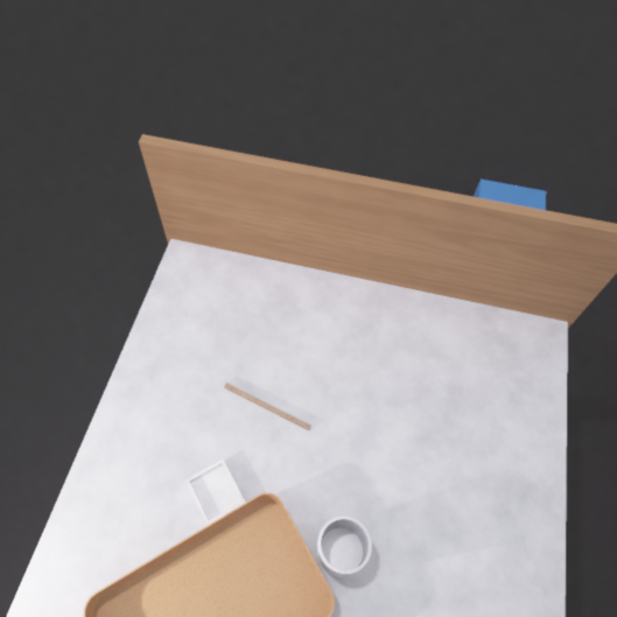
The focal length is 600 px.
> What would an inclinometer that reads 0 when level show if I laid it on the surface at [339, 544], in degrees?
0
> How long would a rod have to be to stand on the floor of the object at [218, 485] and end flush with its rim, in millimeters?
10
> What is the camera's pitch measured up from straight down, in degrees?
29
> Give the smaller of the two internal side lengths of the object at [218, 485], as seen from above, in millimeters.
64
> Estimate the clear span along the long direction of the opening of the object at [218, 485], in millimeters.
78
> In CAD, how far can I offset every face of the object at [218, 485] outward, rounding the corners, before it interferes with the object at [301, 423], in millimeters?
123
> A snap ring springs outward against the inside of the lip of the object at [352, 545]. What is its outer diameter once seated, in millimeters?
77
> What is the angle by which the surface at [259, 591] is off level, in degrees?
0
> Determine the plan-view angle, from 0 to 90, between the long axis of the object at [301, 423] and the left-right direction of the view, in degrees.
27
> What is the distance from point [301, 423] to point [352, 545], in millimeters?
228
